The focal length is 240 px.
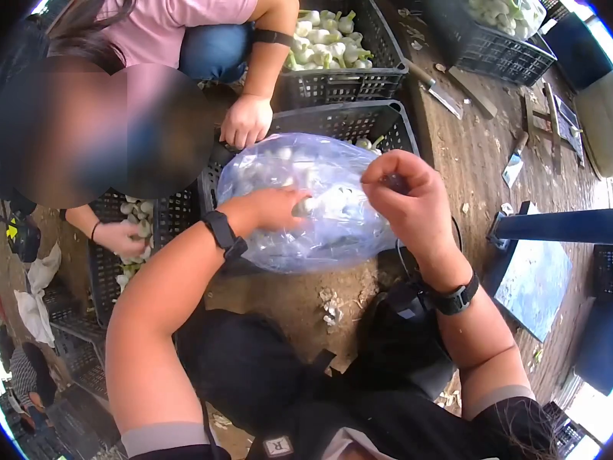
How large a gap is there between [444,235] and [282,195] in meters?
0.263

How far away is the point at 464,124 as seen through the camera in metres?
0.534

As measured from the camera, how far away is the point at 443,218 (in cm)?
18.5

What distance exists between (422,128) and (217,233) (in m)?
0.604

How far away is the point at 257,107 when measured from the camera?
0.389 meters

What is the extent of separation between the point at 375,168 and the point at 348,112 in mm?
300

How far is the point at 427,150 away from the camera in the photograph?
1.834 feet

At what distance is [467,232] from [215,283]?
0.727m

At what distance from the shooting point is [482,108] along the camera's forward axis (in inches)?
20.88

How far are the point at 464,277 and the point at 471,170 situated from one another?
0.504m

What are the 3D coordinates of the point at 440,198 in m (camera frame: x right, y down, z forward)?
(0.120, -0.029, 0.186)

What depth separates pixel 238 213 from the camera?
293 millimetres

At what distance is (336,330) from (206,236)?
528 millimetres

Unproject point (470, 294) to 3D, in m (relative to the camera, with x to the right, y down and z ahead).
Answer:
(0.173, 0.067, 0.198)

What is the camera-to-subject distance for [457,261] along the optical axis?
0.192m

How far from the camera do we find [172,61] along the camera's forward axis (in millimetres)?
297

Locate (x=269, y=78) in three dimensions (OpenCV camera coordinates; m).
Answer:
(-0.070, -0.281, 0.370)

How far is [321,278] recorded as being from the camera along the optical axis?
65.1 cm
